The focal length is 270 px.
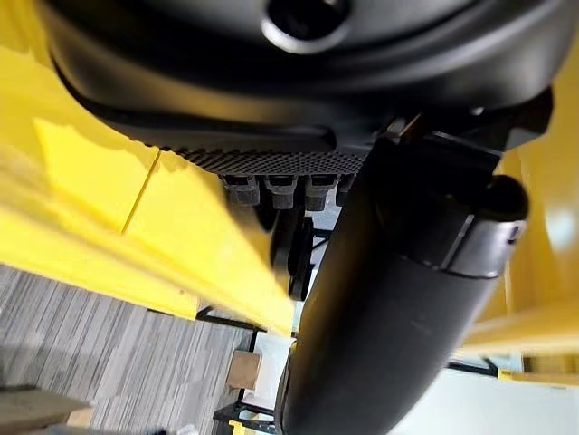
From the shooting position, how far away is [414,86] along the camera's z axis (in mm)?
48

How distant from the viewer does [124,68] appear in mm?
50

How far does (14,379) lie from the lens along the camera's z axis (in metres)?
0.654

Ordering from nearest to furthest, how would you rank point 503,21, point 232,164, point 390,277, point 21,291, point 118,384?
point 503,21 < point 390,277 < point 232,164 < point 21,291 < point 118,384

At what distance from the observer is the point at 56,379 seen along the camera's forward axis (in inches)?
29.92

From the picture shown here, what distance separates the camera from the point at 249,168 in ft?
0.306

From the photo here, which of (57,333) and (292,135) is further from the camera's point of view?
(57,333)

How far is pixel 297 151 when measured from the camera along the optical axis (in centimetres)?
7.0

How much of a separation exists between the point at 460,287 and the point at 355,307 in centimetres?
2.2

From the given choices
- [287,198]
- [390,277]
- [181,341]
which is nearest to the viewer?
[390,277]

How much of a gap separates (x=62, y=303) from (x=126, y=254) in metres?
0.765

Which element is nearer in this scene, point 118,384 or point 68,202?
point 68,202

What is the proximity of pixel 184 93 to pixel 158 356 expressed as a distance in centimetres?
139.9

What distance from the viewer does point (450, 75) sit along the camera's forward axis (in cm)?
4.6

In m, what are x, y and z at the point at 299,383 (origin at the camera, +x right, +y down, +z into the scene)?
(-0.001, 0.046, 0.082)

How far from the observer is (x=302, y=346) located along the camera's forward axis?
8.1cm

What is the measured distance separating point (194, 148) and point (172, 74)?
0.023 metres

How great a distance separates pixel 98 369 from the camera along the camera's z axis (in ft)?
2.927

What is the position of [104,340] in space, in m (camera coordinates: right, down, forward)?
(-0.660, 0.362, 0.903)

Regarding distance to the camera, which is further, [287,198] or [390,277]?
[287,198]

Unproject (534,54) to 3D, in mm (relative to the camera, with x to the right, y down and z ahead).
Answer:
(36, -28, 43)

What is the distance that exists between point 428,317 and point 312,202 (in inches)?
3.94
